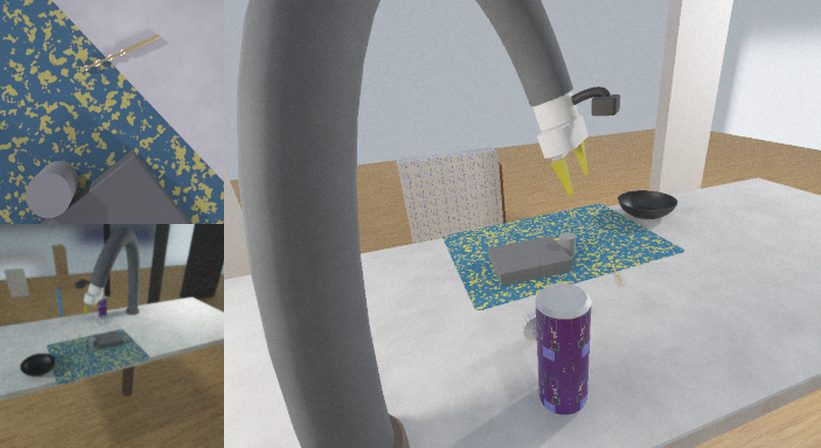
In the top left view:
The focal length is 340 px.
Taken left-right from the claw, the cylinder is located 1.5 inches to the left.
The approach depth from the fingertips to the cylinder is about 4.1 inches.
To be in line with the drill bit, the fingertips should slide 0.5 inches to the right.
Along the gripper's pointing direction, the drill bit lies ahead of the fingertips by 6.6 inches.
